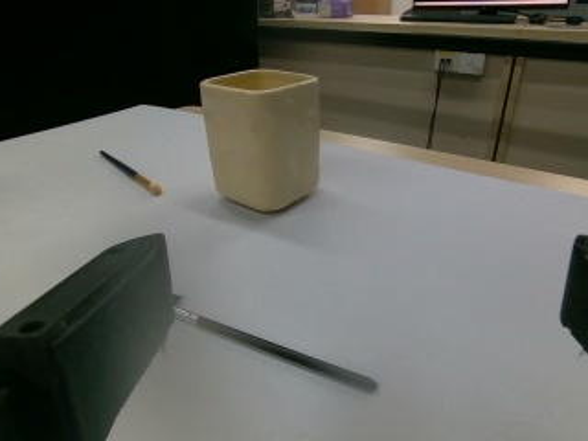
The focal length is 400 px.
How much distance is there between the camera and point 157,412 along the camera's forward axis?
202 millimetres

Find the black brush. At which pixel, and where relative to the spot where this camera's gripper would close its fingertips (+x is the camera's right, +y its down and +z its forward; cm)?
(274,351), offset (-3.0, 6.9, 11.8)

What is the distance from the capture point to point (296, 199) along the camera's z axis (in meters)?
0.375

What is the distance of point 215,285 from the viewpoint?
0.285 metres

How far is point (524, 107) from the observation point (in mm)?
1319

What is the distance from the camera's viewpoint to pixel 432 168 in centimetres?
44.4

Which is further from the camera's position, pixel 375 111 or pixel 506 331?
pixel 375 111

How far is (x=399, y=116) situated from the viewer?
156.4 centimetres

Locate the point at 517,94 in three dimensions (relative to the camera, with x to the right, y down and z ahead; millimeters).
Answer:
(775, -438, 1313)

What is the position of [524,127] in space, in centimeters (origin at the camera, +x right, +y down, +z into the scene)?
(82.2, -33.2, 134.7)

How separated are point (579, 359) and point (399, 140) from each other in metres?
1.481

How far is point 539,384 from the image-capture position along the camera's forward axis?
19.7cm

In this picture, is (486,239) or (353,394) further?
(486,239)

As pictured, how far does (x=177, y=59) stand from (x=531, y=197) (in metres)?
1.049

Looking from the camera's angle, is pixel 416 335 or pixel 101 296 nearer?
pixel 101 296

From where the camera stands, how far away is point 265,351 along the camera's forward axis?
230 millimetres

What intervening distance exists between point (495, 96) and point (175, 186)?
1.305 meters

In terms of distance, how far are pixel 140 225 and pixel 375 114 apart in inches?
55.56
